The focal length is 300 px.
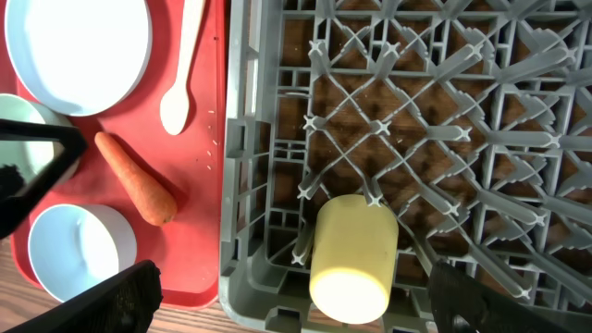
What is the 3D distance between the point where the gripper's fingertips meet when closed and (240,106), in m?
0.157

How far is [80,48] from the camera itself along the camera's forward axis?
345 millimetres

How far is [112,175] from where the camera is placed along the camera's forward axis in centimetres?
35.8

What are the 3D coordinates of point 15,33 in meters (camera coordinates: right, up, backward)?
(-0.321, 0.153, -0.344)

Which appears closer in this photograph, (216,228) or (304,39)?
(304,39)

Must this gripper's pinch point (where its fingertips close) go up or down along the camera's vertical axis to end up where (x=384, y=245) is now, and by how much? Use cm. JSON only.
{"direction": "down", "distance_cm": 2.5}

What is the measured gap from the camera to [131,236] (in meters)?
0.350

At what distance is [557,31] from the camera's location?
25.0cm

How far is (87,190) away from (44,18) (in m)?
0.206

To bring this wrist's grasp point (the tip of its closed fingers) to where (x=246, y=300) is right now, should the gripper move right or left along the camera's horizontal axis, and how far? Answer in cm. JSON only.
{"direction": "left", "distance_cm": 4.0}

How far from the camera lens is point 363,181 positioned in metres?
0.278

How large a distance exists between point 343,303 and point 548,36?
0.264 m

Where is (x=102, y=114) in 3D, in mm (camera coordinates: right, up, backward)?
(-226, 61, -353)

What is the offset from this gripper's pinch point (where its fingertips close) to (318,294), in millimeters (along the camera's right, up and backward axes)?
(19, -58, -121)

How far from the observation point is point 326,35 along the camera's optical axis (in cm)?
28.2

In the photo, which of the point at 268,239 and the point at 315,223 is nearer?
the point at 315,223

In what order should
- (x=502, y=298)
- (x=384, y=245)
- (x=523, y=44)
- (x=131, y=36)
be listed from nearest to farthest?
(x=502, y=298) → (x=384, y=245) → (x=523, y=44) → (x=131, y=36)

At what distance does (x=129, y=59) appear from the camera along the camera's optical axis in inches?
13.07

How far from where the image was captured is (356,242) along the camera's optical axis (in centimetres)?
21.8

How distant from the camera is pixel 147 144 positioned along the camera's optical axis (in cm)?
34.5

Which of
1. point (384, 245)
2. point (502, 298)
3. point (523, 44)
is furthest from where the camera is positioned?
point (523, 44)

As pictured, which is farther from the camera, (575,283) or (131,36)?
(131,36)

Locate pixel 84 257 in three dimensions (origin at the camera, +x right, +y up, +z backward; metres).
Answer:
(-0.264, -0.117, -0.377)

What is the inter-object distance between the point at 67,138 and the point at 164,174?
0.159 metres

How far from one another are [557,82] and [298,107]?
0.225 m

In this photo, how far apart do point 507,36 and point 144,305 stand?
319 millimetres

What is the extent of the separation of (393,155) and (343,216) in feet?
0.312
